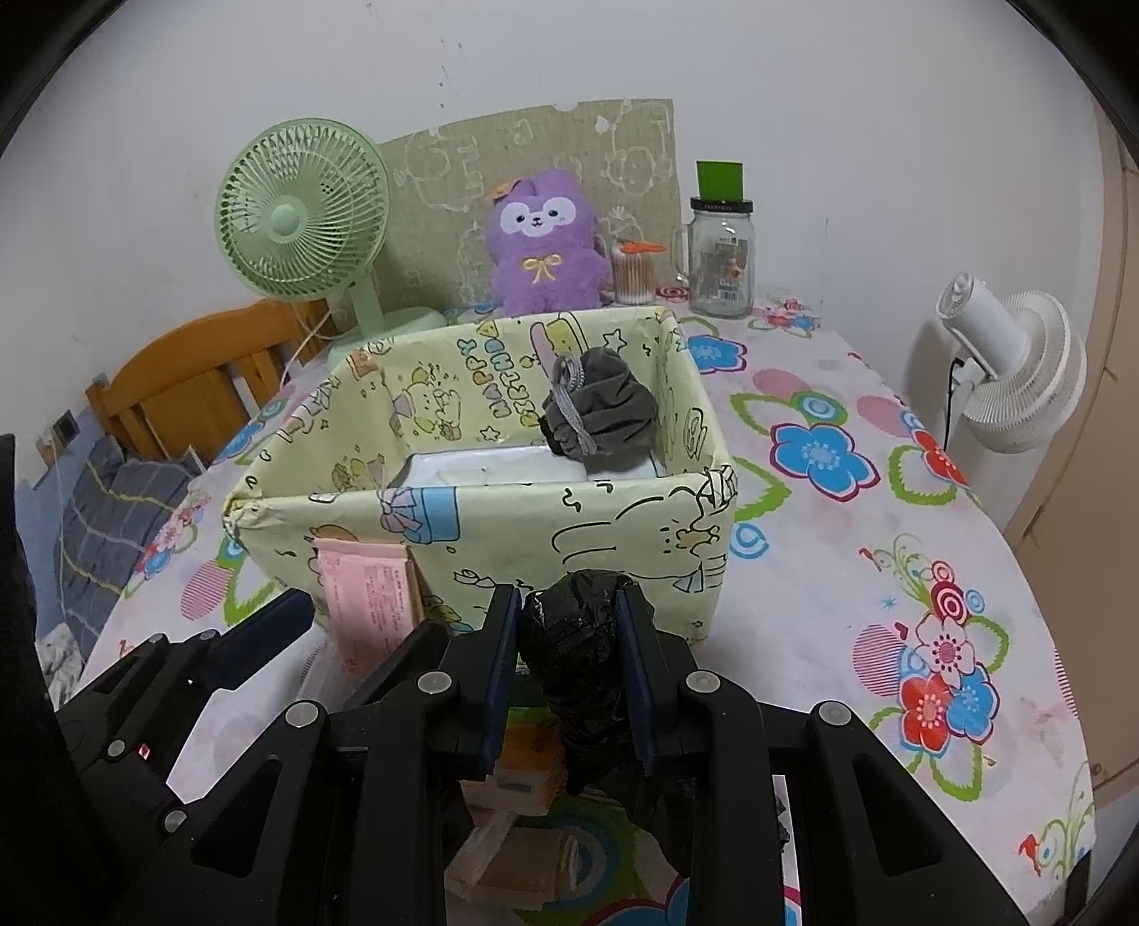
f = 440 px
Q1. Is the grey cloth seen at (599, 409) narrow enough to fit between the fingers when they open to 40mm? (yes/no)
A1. no

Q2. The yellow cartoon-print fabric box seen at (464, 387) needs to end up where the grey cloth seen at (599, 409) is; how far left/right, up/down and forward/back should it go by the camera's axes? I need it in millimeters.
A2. right: 80mm, then down: 22mm, then back: 36mm

